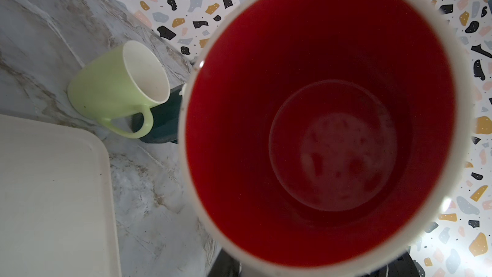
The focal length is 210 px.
After giving the photo a quarter turn to the left, is the gripper above or below the green mug?
Answer: Above.
Is it true that the handle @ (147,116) is anywhere but the right half of the image?
Answer: Yes.
